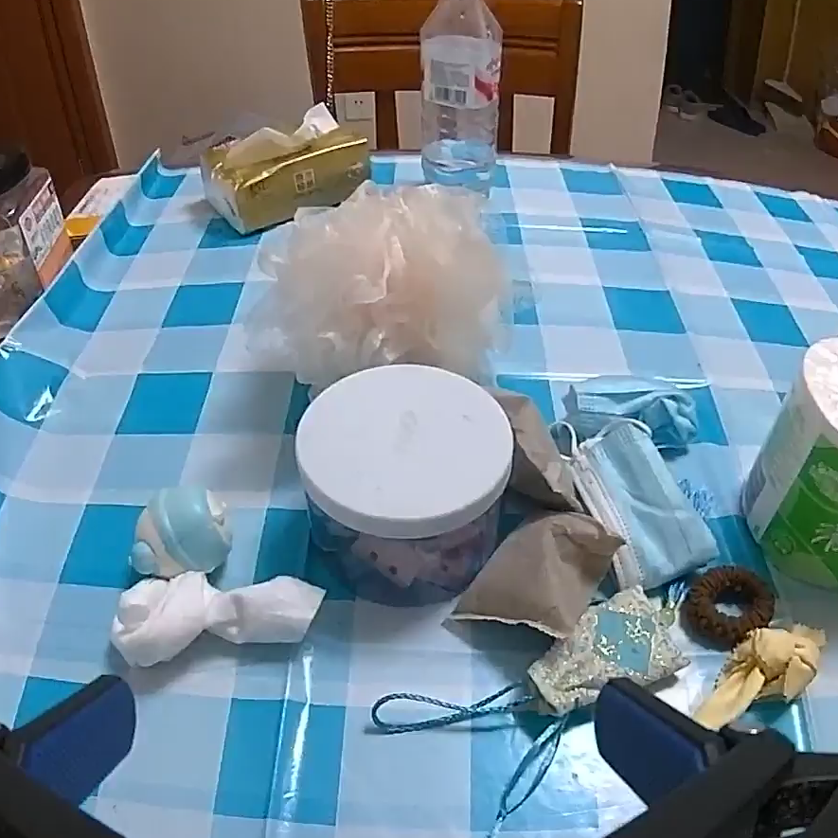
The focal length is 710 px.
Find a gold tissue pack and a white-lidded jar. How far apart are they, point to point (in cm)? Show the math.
Gold tissue pack: pixel (260, 176), depth ≈ 53.8 cm
White-lidded jar: pixel (402, 454), depth ≈ 30.5 cm
Difference in the image plane ≈ 27.6 cm
Depth difference = 53.8 − 30.5 = 23.3 cm
Total distance = √(difference in the image plane² + depth difference²) = √(27.6² + 23.3²) = 36.1 cm
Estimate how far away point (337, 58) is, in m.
0.824
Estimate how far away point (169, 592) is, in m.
0.308
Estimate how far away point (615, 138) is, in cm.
189.5
